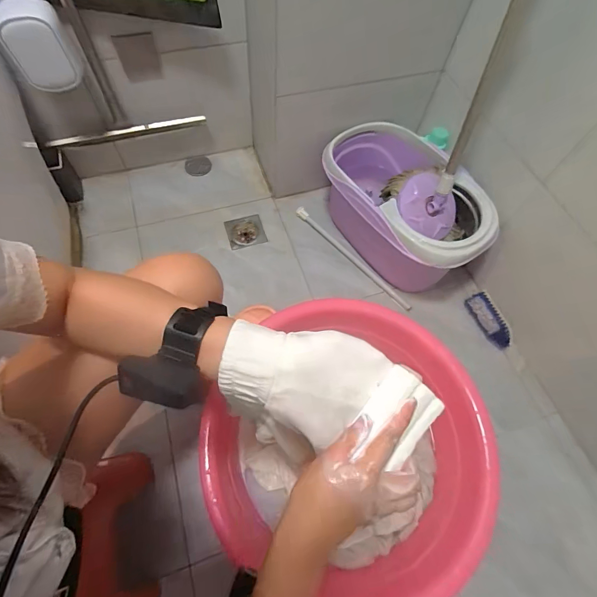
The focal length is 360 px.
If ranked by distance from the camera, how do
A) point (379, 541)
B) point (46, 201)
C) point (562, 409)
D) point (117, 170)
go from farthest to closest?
point (117, 170) > point (46, 201) > point (562, 409) > point (379, 541)

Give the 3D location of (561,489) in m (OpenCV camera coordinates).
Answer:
(0.510, 0.364, 0.729)

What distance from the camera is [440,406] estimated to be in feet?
1.19

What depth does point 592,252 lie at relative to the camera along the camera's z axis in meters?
0.70

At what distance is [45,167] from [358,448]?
0.96 m

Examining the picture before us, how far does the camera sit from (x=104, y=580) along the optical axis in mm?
591

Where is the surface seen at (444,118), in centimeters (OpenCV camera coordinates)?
(39.9, -49.8, 95.2)

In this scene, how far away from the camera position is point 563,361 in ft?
2.57

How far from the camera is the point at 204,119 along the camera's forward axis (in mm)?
921

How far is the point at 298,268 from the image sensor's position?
935 millimetres

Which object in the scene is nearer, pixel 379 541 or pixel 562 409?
pixel 379 541

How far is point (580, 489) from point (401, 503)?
61.7 cm

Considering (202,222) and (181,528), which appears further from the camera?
(202,222)

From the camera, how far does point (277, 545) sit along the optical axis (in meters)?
0.30

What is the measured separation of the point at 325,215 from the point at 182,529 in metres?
0.77

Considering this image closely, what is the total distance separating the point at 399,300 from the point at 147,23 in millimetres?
829

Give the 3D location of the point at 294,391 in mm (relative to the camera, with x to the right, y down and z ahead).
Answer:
(-3, 78, 316)

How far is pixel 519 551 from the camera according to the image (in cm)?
72.5

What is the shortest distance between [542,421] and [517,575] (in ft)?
0.94

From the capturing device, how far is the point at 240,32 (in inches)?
31.14

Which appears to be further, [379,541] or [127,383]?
[379,541]

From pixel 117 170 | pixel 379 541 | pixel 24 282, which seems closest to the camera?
pixel 24 282

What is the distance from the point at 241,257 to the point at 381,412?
674 millimetres
